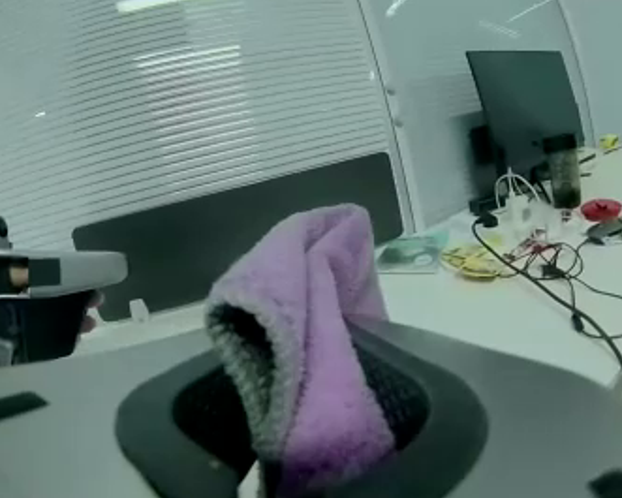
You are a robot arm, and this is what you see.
Prompt: Is the point at column 109, row 264 more remote from the camera than the point at column 391, row 32? True or false?
Response: False

Prompt: Straight-line distance, the point at column 220, row 222 to the point at column 109, row 264? Answer in millimetres.
Response: Straight line: 474 mm.

Prompt: Report the depth value at the point at column 431, row 143. Answer in millimetres.
Response: It's 781 mm away.

Prompt: How far back from the lens is the point at column 468, row 124? Answer in millimetres.
Response: The depth is 813 mm.

Prompt: Can you tell how far the point at column 220, row 222 is from the camera? Answer in millimetres.
Response: Roughly 637 mm from the viewpoint.

Prompt: Does the point at column 290, row 156 sit beyond the 300 mm mark from the camera? True or false?
Response: True

